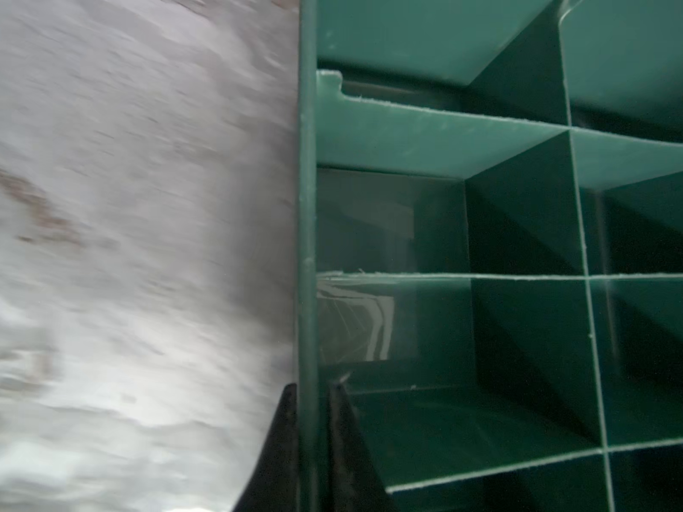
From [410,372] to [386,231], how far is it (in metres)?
0.073

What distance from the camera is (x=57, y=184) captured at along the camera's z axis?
12.9 cm

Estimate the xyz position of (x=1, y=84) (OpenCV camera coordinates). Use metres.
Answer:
(-0.168, -0.079, 0.125)

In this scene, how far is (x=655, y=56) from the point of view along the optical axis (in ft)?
0.502

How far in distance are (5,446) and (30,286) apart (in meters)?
0.065

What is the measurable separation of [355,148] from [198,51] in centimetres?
10.8

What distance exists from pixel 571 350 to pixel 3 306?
249 millimetres

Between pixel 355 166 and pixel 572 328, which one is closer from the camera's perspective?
pixel 572 328

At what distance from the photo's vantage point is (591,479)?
12.1cm

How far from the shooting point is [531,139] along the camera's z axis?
0.134m

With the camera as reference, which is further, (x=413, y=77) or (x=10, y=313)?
(x=413, y=77)

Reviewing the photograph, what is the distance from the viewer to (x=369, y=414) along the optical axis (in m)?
0.136

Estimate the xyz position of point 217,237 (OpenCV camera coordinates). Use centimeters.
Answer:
(-6.7, -1.0, 14.9)

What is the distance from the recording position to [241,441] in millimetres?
146

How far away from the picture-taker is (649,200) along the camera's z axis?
176mm

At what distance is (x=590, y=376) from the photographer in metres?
0.123

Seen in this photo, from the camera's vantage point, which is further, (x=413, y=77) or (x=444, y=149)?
(x=413, y=77)

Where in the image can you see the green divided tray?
(309, 222)
